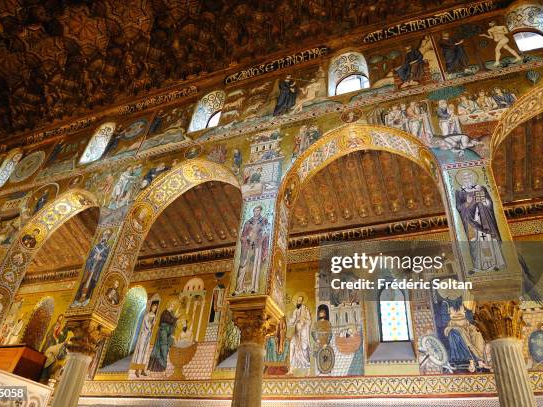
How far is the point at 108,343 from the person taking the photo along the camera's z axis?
1186 cm

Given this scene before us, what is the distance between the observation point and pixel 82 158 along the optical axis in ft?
32.9

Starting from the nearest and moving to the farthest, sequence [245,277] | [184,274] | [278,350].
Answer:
1. [245,277]
2. [278,350]
3. [184,274]

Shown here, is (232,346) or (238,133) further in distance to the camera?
(232,346)

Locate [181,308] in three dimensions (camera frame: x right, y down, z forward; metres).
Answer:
(-2.58, 3.01, 11.37)

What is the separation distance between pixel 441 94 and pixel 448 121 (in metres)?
0.75

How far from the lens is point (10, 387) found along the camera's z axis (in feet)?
28.1

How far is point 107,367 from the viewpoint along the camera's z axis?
1124cm

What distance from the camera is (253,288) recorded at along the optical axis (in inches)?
230

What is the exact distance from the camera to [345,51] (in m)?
8.88

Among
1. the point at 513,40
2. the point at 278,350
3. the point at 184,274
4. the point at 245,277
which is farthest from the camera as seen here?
the point at 184,274

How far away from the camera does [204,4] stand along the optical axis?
33.3ft

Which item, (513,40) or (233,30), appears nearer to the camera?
(513,40)

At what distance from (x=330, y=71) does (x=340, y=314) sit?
5.55 meters

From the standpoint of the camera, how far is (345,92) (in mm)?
8124

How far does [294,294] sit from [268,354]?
1588mm

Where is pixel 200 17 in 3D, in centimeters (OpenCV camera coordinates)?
(-184, -481, 1028)

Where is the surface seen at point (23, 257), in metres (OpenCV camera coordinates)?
(-5.62, 1.22, 8.93)

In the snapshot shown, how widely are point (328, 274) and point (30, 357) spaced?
29.9ft

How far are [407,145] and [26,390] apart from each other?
971 centimetres

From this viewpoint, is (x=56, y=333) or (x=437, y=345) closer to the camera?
(x=437, y=345)

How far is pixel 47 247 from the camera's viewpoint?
13.4 m

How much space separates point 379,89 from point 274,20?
374 cm
